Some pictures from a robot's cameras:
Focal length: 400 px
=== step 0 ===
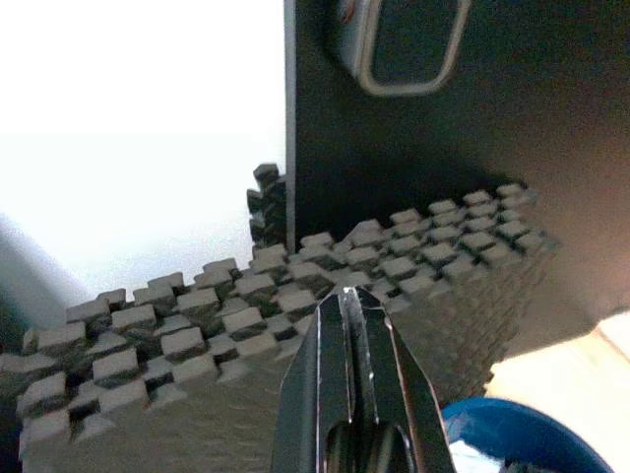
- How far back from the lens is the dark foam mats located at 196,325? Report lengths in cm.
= 34.0
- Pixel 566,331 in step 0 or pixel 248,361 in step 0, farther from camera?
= pixel 566,331 in step 0
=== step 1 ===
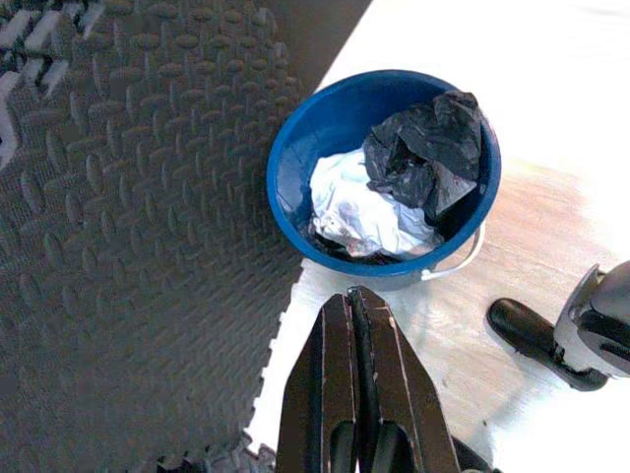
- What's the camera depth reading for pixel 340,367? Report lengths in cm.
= 7.8
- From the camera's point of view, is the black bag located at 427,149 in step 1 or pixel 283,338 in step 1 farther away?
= pixel 283,338 in step 1
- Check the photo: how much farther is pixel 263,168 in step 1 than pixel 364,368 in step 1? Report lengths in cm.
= 49.6
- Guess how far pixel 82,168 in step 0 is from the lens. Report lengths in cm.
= 43.8
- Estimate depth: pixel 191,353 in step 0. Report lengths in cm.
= 32.0
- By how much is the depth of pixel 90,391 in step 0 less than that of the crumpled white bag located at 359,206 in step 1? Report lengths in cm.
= 32.3
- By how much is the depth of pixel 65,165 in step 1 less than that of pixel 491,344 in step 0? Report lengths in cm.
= 24.8
